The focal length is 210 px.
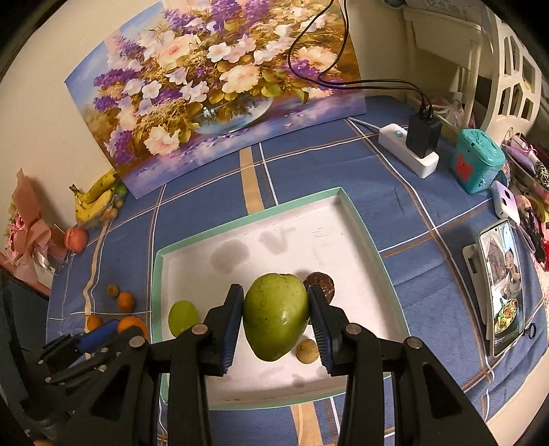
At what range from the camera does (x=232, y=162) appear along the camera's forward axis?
399 millimetres

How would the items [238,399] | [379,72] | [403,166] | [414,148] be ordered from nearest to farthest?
[238,399], [414,148], [403,166], [379,72]

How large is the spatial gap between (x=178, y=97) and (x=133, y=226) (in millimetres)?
292

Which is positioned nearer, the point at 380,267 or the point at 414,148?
the point at 380,267

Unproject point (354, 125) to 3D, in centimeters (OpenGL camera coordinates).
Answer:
(16.7, 22.8, -37.1)

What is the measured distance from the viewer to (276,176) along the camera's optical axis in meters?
0.339

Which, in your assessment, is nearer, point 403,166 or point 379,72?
point 403,166

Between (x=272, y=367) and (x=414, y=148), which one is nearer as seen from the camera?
(x=272, y=367)

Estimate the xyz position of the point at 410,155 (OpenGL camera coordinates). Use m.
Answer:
(0.220, 0.129, -0.269)

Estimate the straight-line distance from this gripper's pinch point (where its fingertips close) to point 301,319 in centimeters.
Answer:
3.2

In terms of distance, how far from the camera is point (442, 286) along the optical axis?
190 millimetres

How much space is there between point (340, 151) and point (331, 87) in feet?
0.490

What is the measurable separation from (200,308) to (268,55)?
1.444 feet

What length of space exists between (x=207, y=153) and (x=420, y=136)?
40.2cm

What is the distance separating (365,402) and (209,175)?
424 millimetres

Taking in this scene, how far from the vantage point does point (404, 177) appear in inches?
10.96

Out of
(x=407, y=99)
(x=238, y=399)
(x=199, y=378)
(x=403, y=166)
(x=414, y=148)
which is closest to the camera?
(x=199, y=378)

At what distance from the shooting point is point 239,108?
354 mm

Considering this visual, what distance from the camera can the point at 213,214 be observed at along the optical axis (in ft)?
1.096

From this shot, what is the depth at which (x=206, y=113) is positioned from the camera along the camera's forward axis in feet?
1.143

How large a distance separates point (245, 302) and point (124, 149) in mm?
466

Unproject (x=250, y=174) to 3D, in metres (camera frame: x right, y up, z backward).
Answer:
(-0.039, 0.107, -0.359)

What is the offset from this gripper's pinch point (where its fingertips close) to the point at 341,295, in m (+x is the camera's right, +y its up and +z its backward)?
(0.077, -0.031, -0.095)

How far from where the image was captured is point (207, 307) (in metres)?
0.259

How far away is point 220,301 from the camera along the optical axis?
0.260m

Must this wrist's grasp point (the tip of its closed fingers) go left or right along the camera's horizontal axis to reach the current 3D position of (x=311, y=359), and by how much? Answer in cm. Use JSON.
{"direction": "right", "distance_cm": 3.7}

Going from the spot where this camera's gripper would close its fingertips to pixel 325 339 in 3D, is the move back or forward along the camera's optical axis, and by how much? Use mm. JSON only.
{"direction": "back", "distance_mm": 54}
